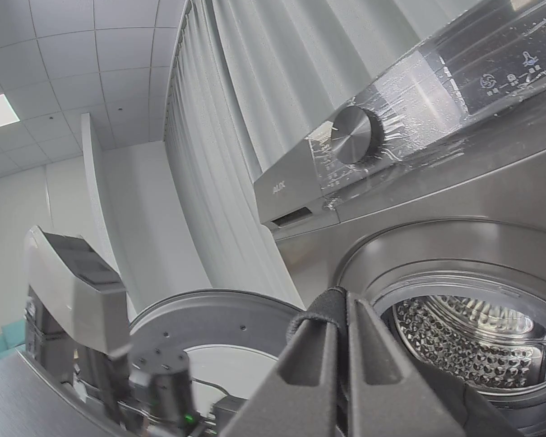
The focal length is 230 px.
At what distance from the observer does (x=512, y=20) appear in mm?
64

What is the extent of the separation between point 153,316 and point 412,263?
0.404 m

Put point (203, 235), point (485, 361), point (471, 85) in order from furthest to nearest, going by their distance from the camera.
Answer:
point (203, 235) > point (485, 361) > point (471, 85)

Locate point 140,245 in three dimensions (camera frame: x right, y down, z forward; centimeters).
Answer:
(-215.2, 49.5, 376.0)

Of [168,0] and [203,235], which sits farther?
[203,235]

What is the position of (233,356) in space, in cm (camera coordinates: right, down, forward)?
(-7.2, 22.5, 37.4)

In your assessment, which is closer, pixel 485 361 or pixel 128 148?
pixel 485 361

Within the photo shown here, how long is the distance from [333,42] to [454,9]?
17.40 inches

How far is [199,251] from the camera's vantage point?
12.738 feet

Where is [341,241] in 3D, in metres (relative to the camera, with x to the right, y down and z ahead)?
(0.088, 0.032, 0.301)

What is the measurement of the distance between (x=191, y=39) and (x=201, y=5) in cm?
40.6

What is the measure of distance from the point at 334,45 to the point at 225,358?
36.44 inches

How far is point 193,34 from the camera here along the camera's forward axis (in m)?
1.715

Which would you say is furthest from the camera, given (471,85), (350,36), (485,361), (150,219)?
(150,219)

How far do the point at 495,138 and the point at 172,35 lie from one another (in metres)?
2.952

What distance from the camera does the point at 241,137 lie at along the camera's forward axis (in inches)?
51.34

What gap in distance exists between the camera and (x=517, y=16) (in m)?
0.060

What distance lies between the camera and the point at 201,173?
2360 mm

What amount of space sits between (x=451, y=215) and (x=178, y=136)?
3396mm

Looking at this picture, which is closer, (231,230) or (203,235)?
(231,230)

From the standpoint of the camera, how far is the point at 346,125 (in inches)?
8.39

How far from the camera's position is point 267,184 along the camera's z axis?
0.422 metres

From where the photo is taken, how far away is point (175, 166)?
3.738 m
